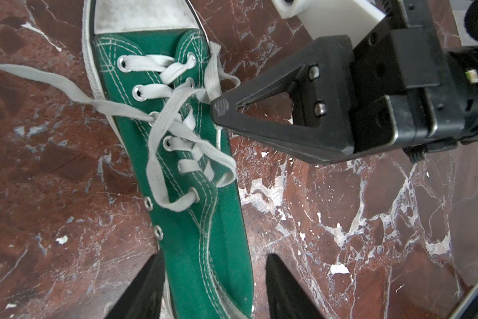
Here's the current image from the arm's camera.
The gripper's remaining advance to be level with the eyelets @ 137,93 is 7.5 centimeters.
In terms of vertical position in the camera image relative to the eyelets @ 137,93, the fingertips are further down.
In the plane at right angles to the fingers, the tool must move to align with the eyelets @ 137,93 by 4.7 centimeters left and 5.1 centimeters up.
